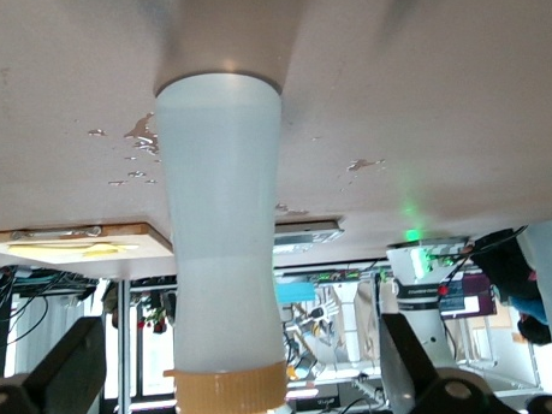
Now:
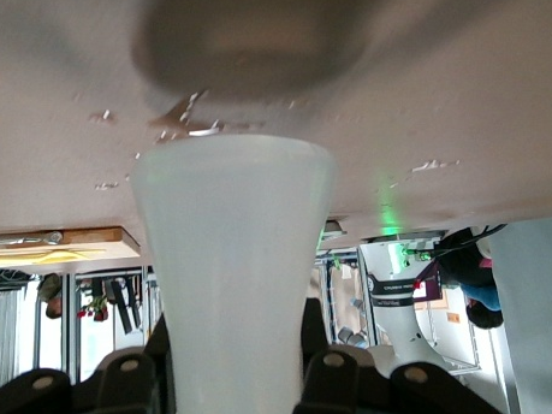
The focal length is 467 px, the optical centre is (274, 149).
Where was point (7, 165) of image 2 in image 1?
[50, 166]
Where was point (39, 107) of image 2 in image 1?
[60, 128]
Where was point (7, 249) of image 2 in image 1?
[61, 240]
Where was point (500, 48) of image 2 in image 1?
[312, 85]
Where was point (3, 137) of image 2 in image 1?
[44, 147]
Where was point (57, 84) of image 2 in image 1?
[67, 116]
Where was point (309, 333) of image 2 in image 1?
on the gripper
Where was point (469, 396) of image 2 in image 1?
on the gripper
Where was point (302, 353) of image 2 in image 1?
on the gripper
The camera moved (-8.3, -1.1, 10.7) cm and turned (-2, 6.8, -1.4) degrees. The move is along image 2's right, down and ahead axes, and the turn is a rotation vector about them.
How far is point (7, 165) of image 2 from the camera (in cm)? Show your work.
Same point in image 1: (50, 166)
Lens distortion: small
Without the rotation = (50, 166) rotated by (2, -6.8, 1.4) degrees = (-23, 144)
Disparity in x = -23 - 7 = -30 px
Pixels from centre = -23 - 274 = -297 px
Depth = (focal length * move right - pixels from centre * move ahead) / disparity = (467 * (-8.3) - (-297) * 10.7) / (-30) = (-3876.1 - (-3177.9)) / (-30) = -698.2 / (-30) = 23.3 cm
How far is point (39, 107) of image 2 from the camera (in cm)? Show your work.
Same point in image 1: (60, 128)
Lens distortion: small
Without the rotation = (60, 128) rotated by (2, -6.8, 1.4) degrees = (-11, 103)
Disparity in x = -11 - 39 = -50 px
Pixels from centre = -11 - 274 = -285 px
Depth = (focal length * move right - pixels from centre * move ahead) / disparity = (467 * (-8.3) - (-285) * 10.7) / (-50) = (-3876.1 - (-3049.5)) / (-50) = -826.6 / (-50) = 16.5 cm
